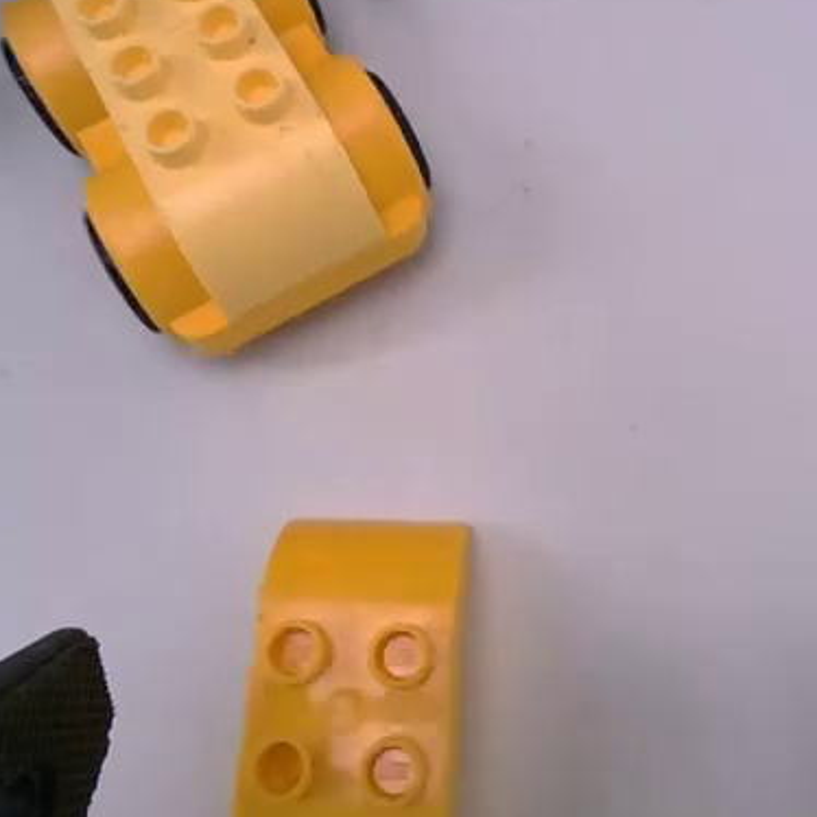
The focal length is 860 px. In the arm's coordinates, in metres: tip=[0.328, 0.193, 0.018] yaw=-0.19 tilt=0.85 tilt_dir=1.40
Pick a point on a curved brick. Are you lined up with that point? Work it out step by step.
Curved brick: at (357, 704)
Going straight down, the gripper lands at: (524, 691)
Offset right in the image ≈ -0.024 m
Offset up in the image ≈ -0.003 m
Image right, in the arm's axes = (cos(yaw), sin(yaw)) = (cos(-0.19), sin(-0.19)) = (0.982, -0.189)
Image up, in the arm's axes = (-sin(yaw), cos(yaw)) = (0.189, 0.982)
Move = offset right * image right + offset up * image up = -0.024 * (0.982, -0.189) + (-0.003) * (0.189, 0.982) = (-0.024, 0.002) m
New position = tip + move = (0.328, 0.193) + (-0.024, 0.002) = (0.304, 0.195) m
Length of the move = sqrt((-0.024)^2 + 0.002^2) = 0.024 m
Lined up (within 0.02 m)? 0.024 >= 0.02, so no
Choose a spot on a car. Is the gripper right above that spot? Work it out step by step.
Car: at (212, 123)
Going straight down, the gripper lands at: (524, 691)
Offset right in the image ≈ -0.052 m
Offset up in the image ≈ 0.089 m
Image right, in the arm's axes = (cos(yaw), sin(yaw)) = (cos(-0.19), sin(-0.19)) = (0.982, -0.189)
Image up, in the arm's axes = (-sin(yaw), cos(yaw)) = (0.189, 0.982)
Move = offset right * image right + offset up * image up = -0.052 * (0.982, -0.189) + 0.089 * (0.189, 0.982) = (-0.034, 0.097) m
New position = tip + move = (0.328, 0.193) + (-0.034, 0.097) = (0.294, 0.290) m
Length of the move = sqrt((-0.034)^2 + 0.097^2) = 0.103 m
Lined up (within 0.02 m)? 0.103 >= 0.02, so no
